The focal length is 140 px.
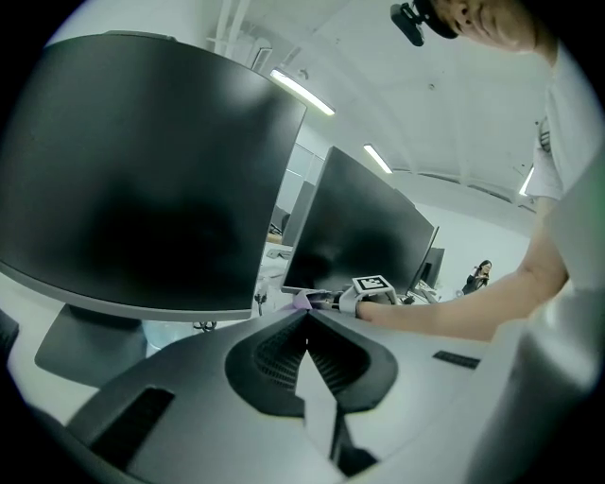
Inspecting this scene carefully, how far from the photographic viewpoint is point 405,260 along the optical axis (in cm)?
44.7

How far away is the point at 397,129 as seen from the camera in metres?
2.438

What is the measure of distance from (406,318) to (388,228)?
26.3cm

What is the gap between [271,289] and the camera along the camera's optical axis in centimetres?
46.3

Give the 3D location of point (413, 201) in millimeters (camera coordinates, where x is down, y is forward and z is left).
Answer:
(-1148, 3588, -3246)

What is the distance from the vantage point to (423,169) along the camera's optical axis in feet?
10.913

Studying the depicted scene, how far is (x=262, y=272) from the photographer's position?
0.556m

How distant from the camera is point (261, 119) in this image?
5.44 inches

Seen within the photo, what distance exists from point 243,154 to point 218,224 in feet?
0.276

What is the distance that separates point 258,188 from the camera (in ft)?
0.533

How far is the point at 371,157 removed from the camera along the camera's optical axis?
3.721m

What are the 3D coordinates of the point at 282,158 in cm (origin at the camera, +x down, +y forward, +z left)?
(-10.6, 16.9, 2.9)

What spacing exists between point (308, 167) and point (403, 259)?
2977mm

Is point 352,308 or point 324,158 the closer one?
point 352,308

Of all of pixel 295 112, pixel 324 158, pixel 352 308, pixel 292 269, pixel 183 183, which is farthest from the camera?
pixel 324 158

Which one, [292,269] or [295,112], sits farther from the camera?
[292,269]

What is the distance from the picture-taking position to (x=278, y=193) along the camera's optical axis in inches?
7.10

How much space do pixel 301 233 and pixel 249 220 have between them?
0.132m

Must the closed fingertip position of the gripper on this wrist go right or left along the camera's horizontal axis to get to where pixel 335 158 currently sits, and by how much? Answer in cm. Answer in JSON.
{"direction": "right", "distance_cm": 5.3}

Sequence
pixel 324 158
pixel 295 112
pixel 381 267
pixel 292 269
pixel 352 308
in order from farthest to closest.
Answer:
1. pixel 324 158
2. pixel 381 267
3. pixel 292 269
4. pixel 352 308
5. pixel 295 112

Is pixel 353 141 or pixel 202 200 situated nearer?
pixel 202 200

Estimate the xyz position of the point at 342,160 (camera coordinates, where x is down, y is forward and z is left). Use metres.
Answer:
(-0.164, 0.265, -0.078)

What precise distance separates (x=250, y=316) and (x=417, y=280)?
1.447 m

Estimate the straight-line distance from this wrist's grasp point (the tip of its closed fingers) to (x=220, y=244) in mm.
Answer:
122

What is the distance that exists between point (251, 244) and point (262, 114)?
0.163 meters

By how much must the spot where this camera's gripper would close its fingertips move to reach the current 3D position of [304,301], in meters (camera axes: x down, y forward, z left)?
(0.071, 0.168, 0.008)

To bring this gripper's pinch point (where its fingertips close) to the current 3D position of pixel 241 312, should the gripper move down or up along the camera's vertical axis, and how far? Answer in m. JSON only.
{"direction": "down", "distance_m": 0.049}
